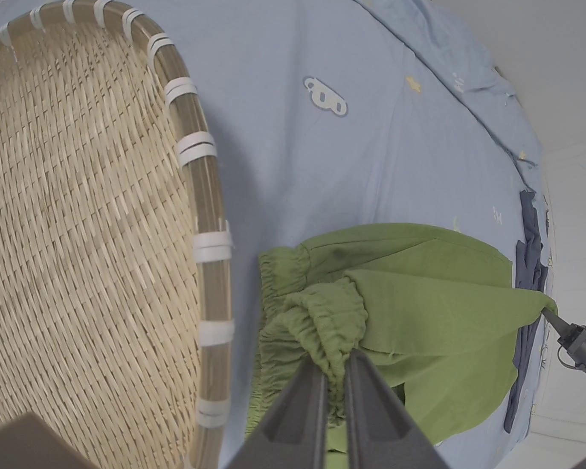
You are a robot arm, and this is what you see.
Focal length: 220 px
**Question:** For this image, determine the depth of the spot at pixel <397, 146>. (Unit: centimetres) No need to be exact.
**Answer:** 23 centimetres

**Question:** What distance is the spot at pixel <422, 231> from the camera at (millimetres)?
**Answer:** 192 millimetres

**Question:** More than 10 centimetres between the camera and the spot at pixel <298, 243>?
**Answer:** yes

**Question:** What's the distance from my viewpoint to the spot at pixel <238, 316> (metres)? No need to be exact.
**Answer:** 0.14 metres

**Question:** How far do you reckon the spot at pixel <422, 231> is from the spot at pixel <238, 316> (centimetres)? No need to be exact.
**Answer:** 18 centimetres

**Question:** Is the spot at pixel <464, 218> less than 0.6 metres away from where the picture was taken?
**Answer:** yes

